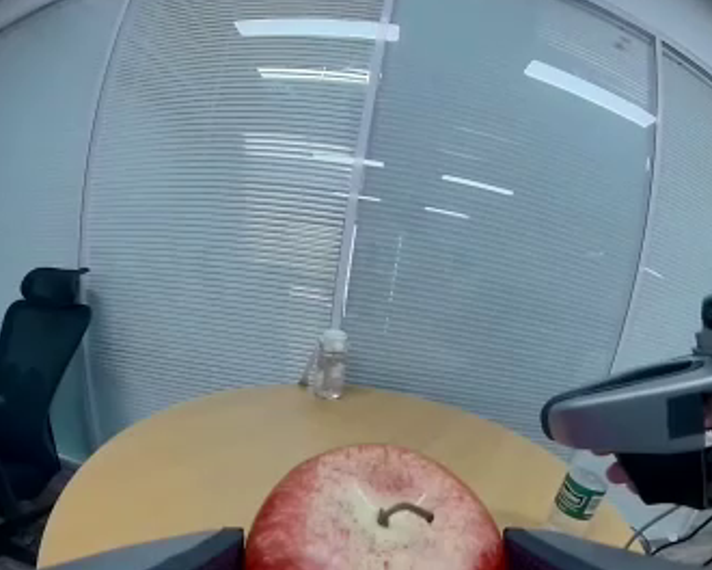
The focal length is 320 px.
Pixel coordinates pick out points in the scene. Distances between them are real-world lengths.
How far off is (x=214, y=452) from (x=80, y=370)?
1.17 meters

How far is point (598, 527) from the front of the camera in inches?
14.47

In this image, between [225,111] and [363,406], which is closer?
[363,406]

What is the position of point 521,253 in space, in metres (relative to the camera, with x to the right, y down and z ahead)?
(0.563, -0.129, 1.075)

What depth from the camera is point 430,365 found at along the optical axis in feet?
3.56

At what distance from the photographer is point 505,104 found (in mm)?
1079

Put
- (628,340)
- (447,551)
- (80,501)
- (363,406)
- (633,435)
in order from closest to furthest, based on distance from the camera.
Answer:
(447,551) → (633,435) → (80,501) → (363,406) → (628,340)

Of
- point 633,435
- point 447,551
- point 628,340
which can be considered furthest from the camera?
point 628,340

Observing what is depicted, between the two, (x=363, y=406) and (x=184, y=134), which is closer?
(x=363, y=406)

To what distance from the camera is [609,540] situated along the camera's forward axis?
33.3 cm

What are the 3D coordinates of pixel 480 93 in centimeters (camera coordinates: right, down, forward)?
(41.2, -68.6, 108.4)

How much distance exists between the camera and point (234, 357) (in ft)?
3.73

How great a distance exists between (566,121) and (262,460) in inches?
56.07

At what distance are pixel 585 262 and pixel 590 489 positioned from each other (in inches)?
38.49

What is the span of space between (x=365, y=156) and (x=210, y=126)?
56.3cm

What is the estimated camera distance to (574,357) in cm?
106.1

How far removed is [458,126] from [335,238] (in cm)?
56.5

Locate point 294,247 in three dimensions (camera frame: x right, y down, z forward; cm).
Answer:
(-20.5, -13.0, 111.9)

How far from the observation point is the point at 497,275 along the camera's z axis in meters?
1.08

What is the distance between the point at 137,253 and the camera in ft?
3.77

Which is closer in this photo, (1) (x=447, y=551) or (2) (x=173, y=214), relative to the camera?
(1) (x=447, y=551)

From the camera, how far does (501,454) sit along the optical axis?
0.61 meters

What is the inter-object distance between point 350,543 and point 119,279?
1438 millimetres
